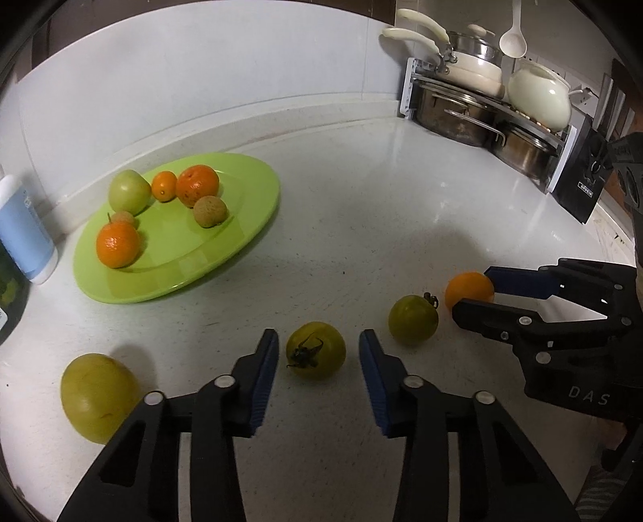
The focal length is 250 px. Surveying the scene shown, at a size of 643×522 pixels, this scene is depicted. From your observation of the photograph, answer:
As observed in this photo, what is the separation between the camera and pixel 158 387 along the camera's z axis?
0.110 m

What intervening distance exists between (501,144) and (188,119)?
0.608 metres

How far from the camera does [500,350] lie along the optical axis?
13.0cm

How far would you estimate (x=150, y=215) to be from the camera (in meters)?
0.207

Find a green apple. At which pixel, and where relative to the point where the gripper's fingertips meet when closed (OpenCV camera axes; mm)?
[130, 192], offset (-186, -115, 52)

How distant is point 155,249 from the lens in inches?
6.90

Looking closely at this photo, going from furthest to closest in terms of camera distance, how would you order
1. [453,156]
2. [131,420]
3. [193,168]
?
[453,156] > [193,168] > [131,420]

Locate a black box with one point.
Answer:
[579,176]

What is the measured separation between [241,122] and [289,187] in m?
0.169

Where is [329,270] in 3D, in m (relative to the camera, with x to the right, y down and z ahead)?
(0.008, -0.002, 0.173)

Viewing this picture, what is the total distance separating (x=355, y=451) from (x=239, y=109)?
1.353 feet

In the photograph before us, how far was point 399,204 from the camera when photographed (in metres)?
0.233

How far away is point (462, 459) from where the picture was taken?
0.050 m

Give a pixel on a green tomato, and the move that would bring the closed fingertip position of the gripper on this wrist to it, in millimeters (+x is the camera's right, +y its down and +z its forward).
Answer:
[316,350], offset (-1, 0, -24)

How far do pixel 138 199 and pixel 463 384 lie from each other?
31.2 cm

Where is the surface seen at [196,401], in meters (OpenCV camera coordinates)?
(-0.038, 0.040, 0.062)

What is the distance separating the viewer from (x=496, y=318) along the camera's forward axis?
0.101 m

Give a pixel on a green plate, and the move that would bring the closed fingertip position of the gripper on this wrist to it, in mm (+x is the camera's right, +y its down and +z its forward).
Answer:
[249,192], offset (-63, -109, 83)

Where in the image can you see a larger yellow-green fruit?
[98, 395]

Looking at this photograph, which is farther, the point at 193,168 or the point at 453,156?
the point at 453,156

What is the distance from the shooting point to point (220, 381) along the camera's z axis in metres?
0.073

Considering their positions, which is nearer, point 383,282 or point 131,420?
point 131,420
